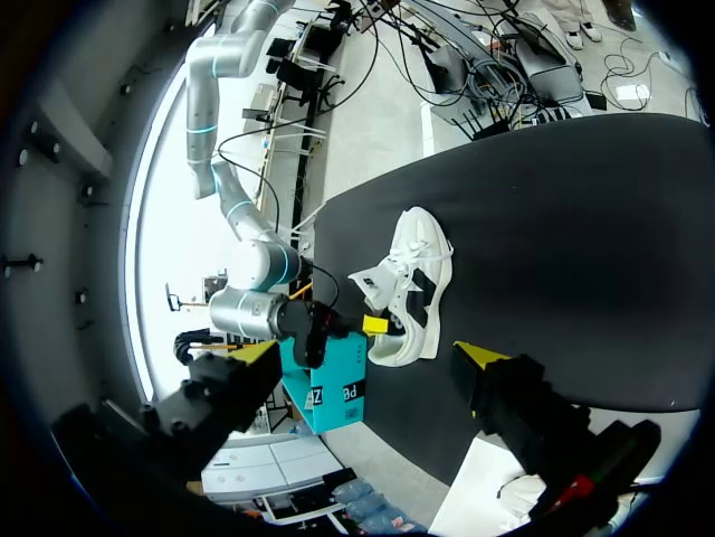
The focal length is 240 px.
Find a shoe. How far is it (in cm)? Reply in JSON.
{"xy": [413, 276], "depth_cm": 37.8}
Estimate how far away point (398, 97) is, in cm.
164.2
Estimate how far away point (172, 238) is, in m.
2.364
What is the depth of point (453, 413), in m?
0.353
